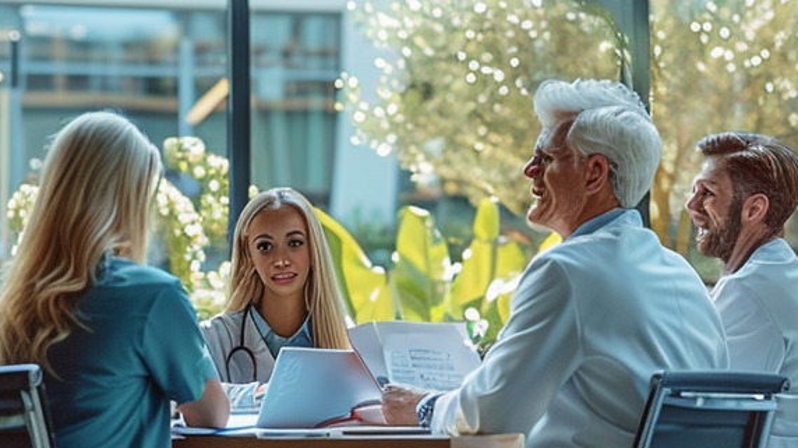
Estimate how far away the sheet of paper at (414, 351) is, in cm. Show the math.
Opposite edges: (355, 350), (478, 355)
Actual size ≈ 24.2 cm
Size in pixels = √((478 − 355)² + (355 − 350)²) = 123 px
Focal length ≈ 1730 px
Distance = focal length × actual size / size in pixels = 1730 × 24.2 / 123 = 340.4 cm
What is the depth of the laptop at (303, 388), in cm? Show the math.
Opposite edges: (227, 389), (381, 389)
Actual size ≈ 28.1 cm
Size in pixels = 381 − 227 = 154 px
Distance = focal length × actual size / size in pixels = 1730 × 28.1 / 154 = 315.7 cm
